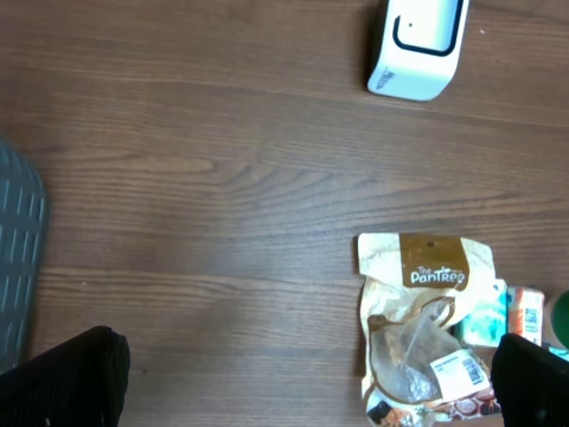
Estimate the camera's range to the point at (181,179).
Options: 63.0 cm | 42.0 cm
42.0 cm
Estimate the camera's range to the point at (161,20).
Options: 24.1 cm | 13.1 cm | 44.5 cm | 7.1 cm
44.5 cm
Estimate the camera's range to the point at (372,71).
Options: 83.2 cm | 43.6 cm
43.6 cm
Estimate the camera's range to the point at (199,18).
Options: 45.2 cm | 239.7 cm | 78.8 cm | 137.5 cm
45.2 cm
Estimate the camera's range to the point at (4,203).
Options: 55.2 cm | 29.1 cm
29.1 cm
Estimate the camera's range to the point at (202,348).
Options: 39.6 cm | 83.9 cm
39.6 cm
